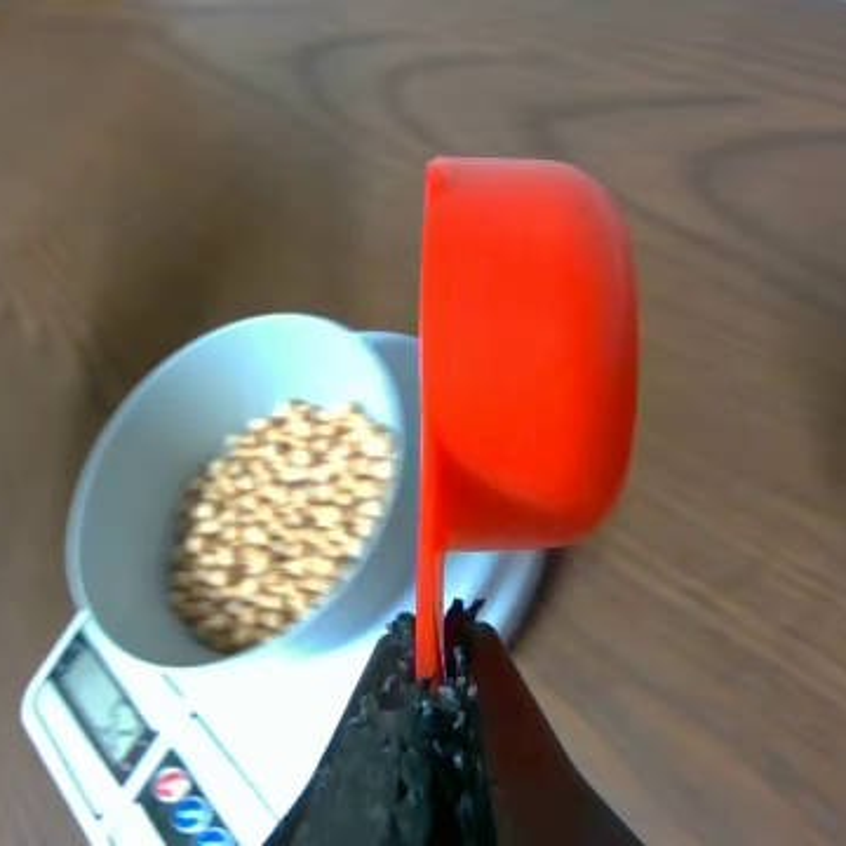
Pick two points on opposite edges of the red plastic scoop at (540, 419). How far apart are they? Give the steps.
Actual size ≈ 2.8 cm
Edges: (421, 418), (632, 420)
Size in pixels = √((632 − 421)² + (420 − 418)²) = 211 px
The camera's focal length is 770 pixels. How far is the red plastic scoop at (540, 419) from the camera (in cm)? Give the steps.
Depth = focal length × actual size ÷ size in pixels = 770 × 2.8 ÷ 211 = 10.2 cm
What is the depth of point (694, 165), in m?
0.328
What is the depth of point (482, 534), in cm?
10.3
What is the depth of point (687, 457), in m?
0.268
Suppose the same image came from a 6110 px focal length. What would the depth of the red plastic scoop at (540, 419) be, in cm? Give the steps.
Depth = focal length × actual size ÷ size in pixels = 6110 × 2.8 ÷ 211 = 81.1 cm
